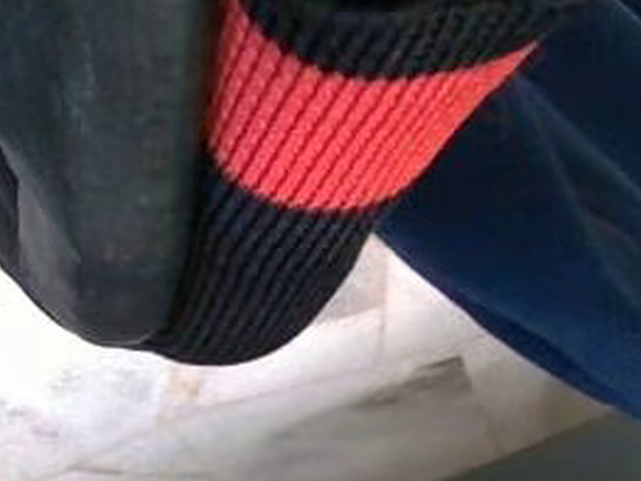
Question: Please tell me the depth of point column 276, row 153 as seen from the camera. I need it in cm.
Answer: Around 6.4 cm.

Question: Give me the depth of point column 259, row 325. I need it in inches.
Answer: Around 3.1 in.

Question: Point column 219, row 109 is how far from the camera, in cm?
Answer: Around 6.4 cm.

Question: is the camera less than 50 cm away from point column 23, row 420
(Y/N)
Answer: N.

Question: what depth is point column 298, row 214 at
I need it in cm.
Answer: Around 6.7 cm.

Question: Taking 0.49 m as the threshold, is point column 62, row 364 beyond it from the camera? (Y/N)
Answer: Y.

